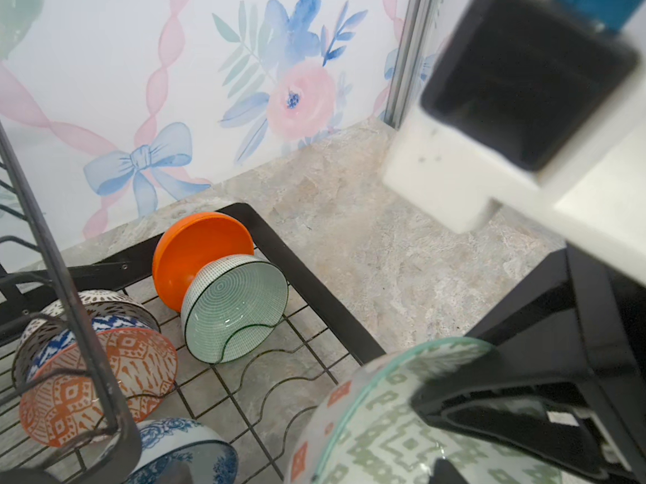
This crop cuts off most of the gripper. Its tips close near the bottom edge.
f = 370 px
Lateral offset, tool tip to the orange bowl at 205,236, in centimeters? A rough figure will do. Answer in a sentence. The arm's lateral step to align the jaws with the orange bowl at 205,236 is 11 cm to the left.
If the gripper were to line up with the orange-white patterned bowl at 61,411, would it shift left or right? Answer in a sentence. To bring the tool in line with the orange-white patterned bowl at 61,411, nudge it left.
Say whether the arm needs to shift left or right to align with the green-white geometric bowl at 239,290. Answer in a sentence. For alignment with the green-white geometric bowl at 239,290, the direction of travel is left.
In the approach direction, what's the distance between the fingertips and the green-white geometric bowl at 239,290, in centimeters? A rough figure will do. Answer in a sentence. Ignoring sideways offset, the green-white geometric bowl at 239,290 is ahead of the fingertips along the gripper's axis by 27 cm.
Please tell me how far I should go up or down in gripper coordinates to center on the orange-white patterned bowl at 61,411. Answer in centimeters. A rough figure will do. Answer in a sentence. In gripper coordinates, the vertical correction needed to align with the orange-white patterned bowl at 61,411 is 16 cm down.
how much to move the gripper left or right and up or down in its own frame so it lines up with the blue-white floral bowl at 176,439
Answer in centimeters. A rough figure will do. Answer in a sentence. Aligning the claw with the blue-white floral bowl at 176,439 in the tool frame takes 9 cm to the left and 12 cm down.
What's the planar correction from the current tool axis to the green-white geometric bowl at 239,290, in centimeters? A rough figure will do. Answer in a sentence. To center the green-white geometric bowl at 239,290 on the tool axis, the gripper moves 7 cm to the left and 11 cm down.
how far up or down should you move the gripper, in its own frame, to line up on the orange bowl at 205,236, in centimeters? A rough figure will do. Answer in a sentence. The up/down offset of the orange bowl at 205,236 from the tool axis, in the gripper's frame, is 6 cm down.
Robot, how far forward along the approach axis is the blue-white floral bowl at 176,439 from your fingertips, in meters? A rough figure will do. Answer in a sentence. Counting only the direction the gripper points, the blue-white floral bowl at 176,439 is ahead of the jaw tips by 0.11 m.
